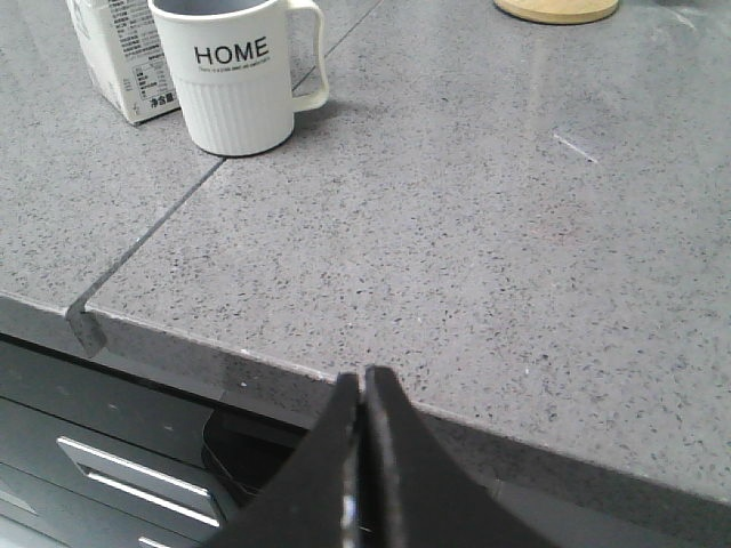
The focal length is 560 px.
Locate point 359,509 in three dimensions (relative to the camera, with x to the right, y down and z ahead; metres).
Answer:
(0.000, 0.033, 0.075)

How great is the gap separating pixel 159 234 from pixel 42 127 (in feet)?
0.60

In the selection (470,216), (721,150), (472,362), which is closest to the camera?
(472,362)

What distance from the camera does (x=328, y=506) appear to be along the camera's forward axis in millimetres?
68

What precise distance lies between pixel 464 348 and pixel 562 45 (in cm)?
36.1

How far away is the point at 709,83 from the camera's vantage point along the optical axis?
0.44 m

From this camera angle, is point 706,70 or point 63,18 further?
point 63,18

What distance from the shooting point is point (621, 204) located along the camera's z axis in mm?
339

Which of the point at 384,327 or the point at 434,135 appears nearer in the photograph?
the point at 384,327

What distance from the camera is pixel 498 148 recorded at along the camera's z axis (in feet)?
1.27

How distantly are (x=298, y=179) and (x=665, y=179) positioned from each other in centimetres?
23.2

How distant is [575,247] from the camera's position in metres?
0.31

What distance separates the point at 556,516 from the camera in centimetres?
25.5

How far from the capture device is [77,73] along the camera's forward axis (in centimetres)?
50.4

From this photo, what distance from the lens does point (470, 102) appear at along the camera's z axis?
43.8 cm

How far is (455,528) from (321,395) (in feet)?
0.68

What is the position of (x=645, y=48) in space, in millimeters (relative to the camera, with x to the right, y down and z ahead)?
(247, -185, 494)

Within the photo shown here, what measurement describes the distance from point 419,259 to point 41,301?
203 mm

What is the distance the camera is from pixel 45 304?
0.30 m

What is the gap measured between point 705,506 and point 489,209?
7.28 inches

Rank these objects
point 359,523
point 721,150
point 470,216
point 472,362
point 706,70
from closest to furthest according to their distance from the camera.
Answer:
1. point 359,523
2. point 472,362
3. point 470,216
4. point 721,150
5. point 706,70

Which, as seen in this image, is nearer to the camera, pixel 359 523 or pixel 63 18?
pixel 359 523

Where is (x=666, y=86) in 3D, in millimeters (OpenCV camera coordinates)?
(237, -136, 442)
